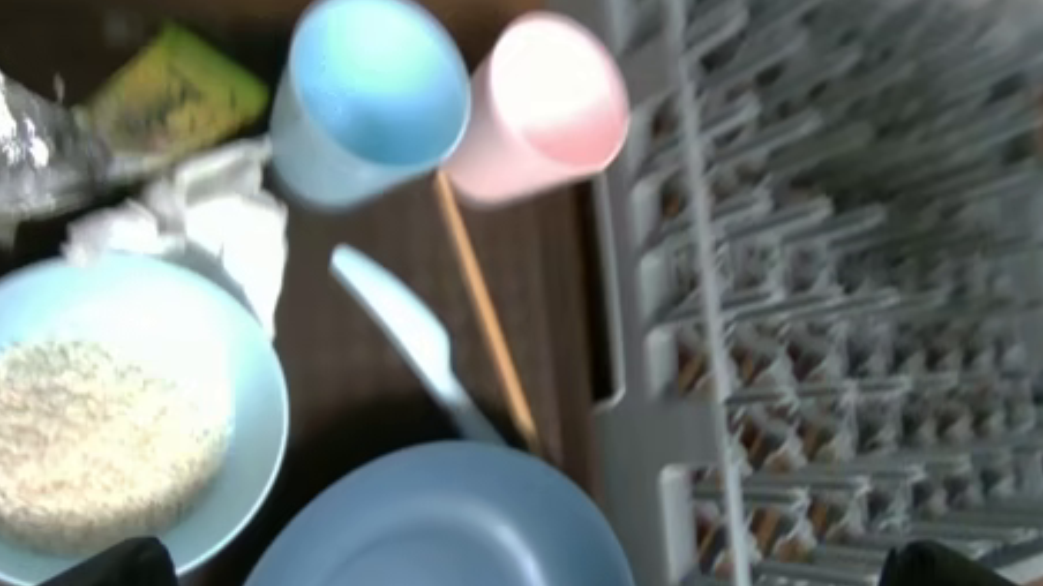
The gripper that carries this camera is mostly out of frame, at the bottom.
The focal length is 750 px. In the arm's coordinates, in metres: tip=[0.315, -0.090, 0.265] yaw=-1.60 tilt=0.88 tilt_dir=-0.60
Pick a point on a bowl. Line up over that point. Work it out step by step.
Bowl: at (132, 303)
Going straight down, the gripper lands at: (200, 528)
Offset right in the image ≈ -0.033 m
Offset up in the image ≈ 0.083 m
Image right, in the arm's axes = (cos(yaw), sin(yaw)) = (cos(-1.60), sin(-1.60)) = (-0.029, -1.000)
Image up, in the arm's axes = (-sin(yaw), cos(yaw)) = (1.000, -0.029)
Move = offset right · image right + offset up · image up = -0.033 · (-0.029, -1.000) + 0.083 · (1.000, -0.029) = (0.084, 0.031) m
New position = tip + move = (0.315, -0.090) + (0.084, 0.031) = (0.399, -0.059) m
Length of the move = √(0.084² + 0.031²) = 0.090 m
Lined up to begin with (within 0.02 m)? 0.090 ≥ 0.02, so no
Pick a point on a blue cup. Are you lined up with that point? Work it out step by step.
Blue cup: at (370, 118)
Going straight down, the gripper lands at: (200, 528)
Offset right in the image ≈ 0.048 m
Offset up in the image ≈ 0.175 m
Image right, in the arm's axes = (cos(yaw), sin(yaw)) = (cos(-1.60), sin(-1.60)) = (-0.029, -1.000)
Image up, in the arm's axes = (-sin(yaw), cos(yaw)) = (1.000, -0.029)
Move = offset right · image right + offset up · image up = 0.048 · (-0.029, -1.000) + 0.175 · (1.000, -0.029) = (0.174, -0.053) m
New position = tip + move = (0.315, -0.090) + (0.174, -0.053) = (0.489, -0.143) m
Length of the move = √(0.174² + (-0.053)²) = 0.182 m
Lined up (within 0.02 m)? 0.182 ≥ 0.02, so no
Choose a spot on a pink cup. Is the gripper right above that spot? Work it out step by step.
Pink cup: at (548, 114)
Going straight down, the gripper lands at: (200, 528)
Offset right in the image ≈ 0.138 m
Offset up in the image ≈ 0.203 m
Image right, in the arm's axes = (cos(yaw), sin(yaw)) = (cos(-1.60), sin(-1.60)) = (-0.029, -1.000)
Image up, in the arm's axes = (-sin(yaw), cos(yaw)) = (1.000, -0.029)
Move = offset right · image right + offset up · image up = 0.138 · (-0.029, -1.000) + 0.203 · (1.000, -0.029) = (0.199, -0.144) m
New position = tip + move = (0.315, -0.090) + (0.199, -0.144) = (0.514, -0.234) m
Length of the move = √(0.199² + (-0.144)²) = 0.246 m
Lined up (within 0.02 m)? 0.246 ≥ 0.02, so no
